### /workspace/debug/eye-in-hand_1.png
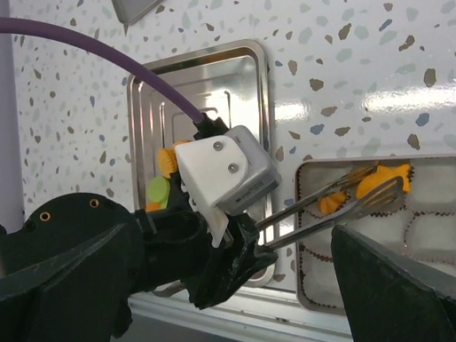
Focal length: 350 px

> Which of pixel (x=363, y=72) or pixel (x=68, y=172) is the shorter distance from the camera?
Pixel (x=363, y=72).
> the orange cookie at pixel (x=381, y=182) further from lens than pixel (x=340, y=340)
Nope.
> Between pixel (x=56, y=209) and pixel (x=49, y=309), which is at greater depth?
Pixel (x=56, y=209).
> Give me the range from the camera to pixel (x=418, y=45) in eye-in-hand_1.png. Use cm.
~39.0 centimeters.
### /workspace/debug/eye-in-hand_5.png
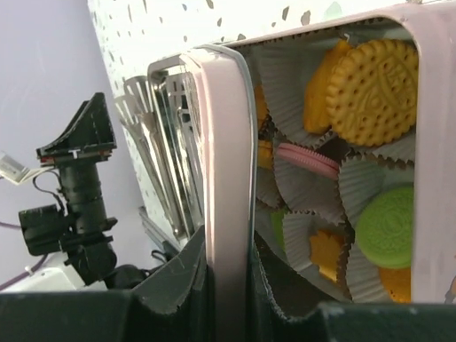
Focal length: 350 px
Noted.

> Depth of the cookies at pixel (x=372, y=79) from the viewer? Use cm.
~15.0 centimeters.
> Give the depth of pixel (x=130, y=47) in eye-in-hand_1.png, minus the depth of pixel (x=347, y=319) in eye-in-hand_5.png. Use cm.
57.7 centimeters.
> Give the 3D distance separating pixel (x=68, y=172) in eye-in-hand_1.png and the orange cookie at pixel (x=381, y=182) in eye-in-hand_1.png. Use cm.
~59.1 centimeters.
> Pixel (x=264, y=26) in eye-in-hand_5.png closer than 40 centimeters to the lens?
Yep.
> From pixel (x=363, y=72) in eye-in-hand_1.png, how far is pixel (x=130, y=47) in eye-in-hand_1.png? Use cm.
~39.1 centimeters.
